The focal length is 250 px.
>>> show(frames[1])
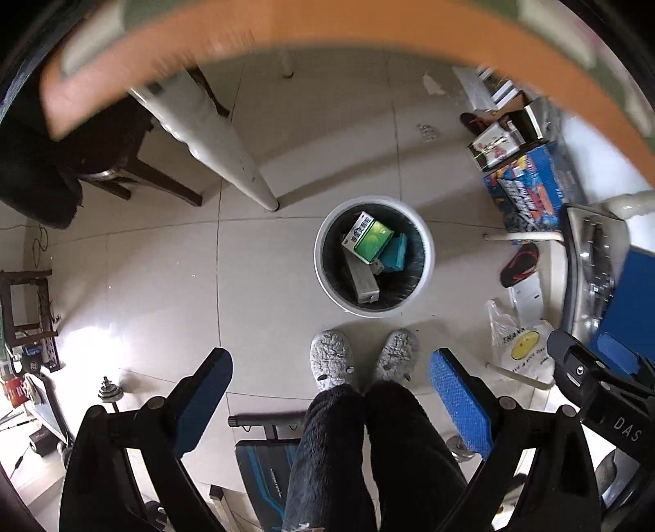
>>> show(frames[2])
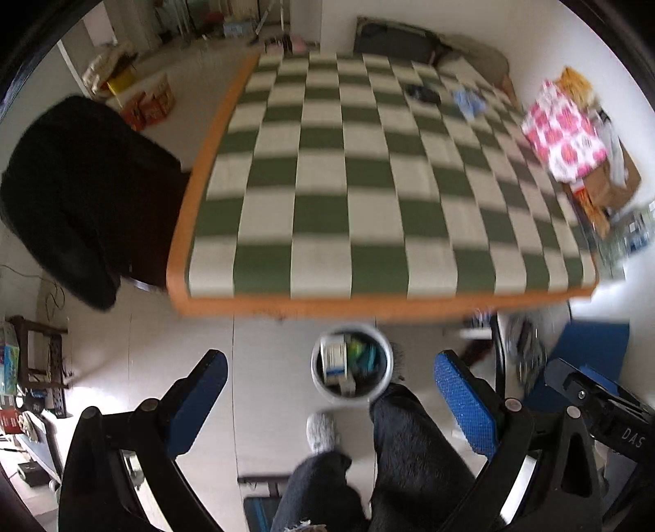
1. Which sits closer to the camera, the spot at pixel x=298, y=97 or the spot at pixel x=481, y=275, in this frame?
the spot at pixel x=481, y=275
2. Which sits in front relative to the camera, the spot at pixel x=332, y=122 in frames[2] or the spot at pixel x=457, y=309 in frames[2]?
the spot at pixel x=457, y=309 in frames[2]
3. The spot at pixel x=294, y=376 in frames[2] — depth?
960 mm
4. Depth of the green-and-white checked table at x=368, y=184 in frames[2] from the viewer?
339 mm
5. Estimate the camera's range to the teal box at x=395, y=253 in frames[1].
563 mm
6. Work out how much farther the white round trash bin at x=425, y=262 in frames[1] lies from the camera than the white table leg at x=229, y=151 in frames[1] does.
189 mm
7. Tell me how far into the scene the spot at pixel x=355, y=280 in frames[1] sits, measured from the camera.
541 mm
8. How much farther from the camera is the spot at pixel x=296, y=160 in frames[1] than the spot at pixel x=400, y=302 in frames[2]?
453 mm
